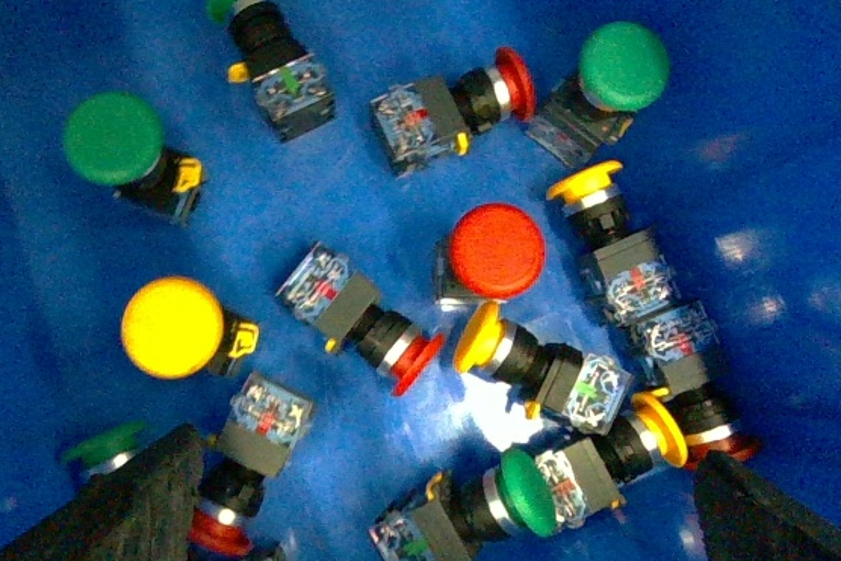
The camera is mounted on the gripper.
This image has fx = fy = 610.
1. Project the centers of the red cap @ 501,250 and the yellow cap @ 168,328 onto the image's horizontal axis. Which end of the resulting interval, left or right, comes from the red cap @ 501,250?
right
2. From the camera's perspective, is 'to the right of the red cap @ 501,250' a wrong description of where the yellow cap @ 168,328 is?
yes
